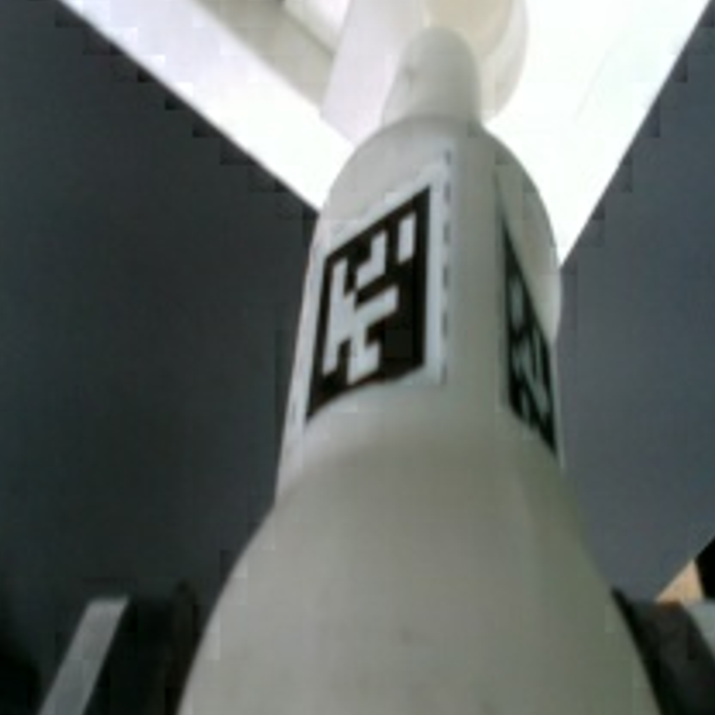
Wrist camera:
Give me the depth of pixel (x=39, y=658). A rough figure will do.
0.38 m.
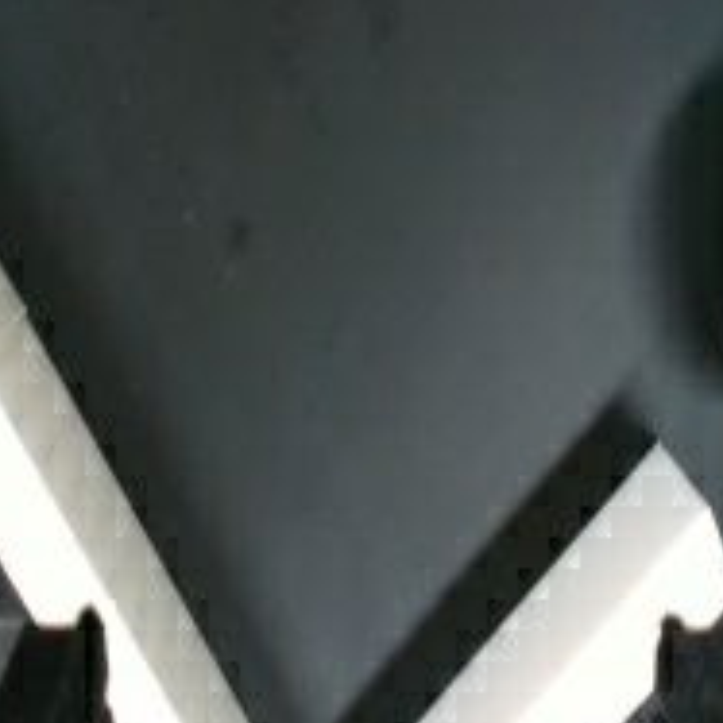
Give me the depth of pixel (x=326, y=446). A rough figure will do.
0.21 m.
